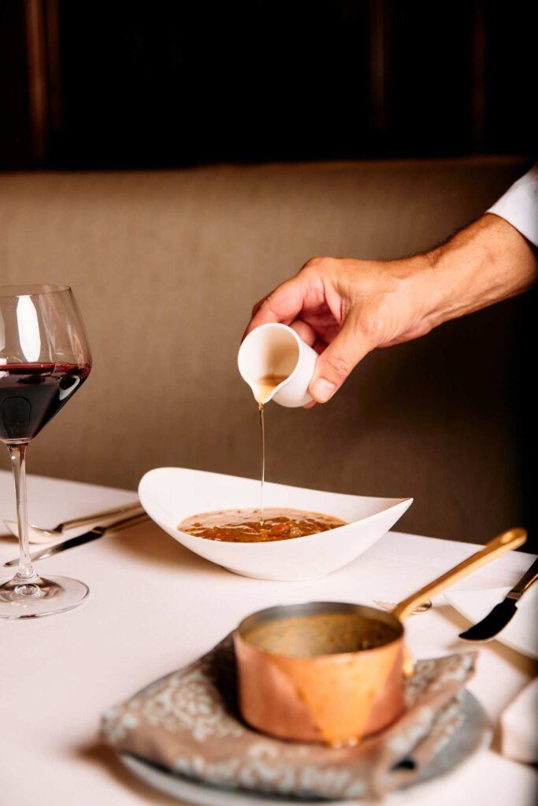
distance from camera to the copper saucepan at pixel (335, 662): 0.699 m
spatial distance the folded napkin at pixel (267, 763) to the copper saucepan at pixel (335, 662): 0.060 m
